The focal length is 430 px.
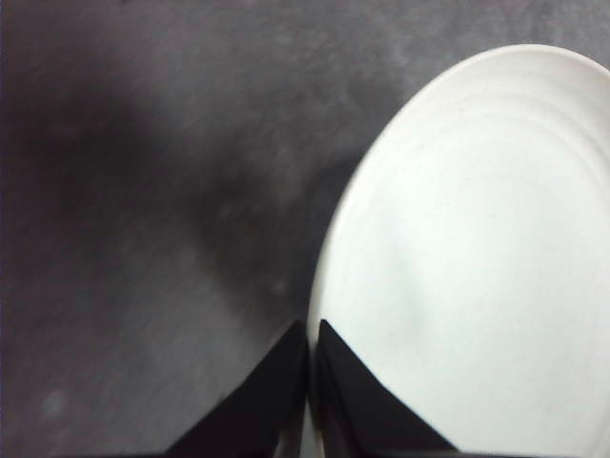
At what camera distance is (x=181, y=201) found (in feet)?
0.840

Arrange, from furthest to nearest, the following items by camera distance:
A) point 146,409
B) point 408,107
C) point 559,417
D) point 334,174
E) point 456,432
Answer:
1. point 334,174
2. point 146,409
3. point 559,417
4. point 456,432
5. point 408,107

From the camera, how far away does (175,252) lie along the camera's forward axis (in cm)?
24.7

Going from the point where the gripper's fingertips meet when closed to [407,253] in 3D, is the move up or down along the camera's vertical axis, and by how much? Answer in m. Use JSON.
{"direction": "up", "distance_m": 0.021}

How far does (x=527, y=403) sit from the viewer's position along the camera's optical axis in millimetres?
180

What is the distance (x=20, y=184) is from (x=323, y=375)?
0.665ft

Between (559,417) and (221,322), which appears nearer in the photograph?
(559,417)

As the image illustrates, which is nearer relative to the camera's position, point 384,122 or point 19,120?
point 19,120

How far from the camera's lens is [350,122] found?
326 millimetres

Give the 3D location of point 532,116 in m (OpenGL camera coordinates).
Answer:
(0.090, 0.046, -0.179)

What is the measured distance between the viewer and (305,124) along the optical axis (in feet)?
1.009

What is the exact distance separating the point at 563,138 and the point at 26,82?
271 mm

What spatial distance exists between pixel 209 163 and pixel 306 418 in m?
0.194

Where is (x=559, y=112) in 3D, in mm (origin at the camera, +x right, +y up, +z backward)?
(103, 49, -182)

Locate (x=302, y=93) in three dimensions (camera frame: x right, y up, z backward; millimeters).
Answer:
(-7, 98, -313)

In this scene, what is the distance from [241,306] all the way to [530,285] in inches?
6.07

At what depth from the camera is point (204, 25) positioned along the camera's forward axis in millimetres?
290

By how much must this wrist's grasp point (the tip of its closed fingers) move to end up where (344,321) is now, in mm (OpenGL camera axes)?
(9, 1, -14)

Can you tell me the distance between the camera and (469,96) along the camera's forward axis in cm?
15.3

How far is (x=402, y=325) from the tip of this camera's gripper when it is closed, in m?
0.041

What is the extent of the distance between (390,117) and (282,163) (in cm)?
10.7

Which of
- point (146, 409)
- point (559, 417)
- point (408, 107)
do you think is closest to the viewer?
point (408, 107)

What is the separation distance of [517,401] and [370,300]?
0.281 ft

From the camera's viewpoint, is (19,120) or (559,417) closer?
(559,417)

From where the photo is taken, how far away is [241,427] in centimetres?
7.3

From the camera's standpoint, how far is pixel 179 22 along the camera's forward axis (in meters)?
0.283

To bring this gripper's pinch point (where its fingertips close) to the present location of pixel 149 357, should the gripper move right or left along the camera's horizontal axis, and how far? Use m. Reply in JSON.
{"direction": "left", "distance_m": 0.086}
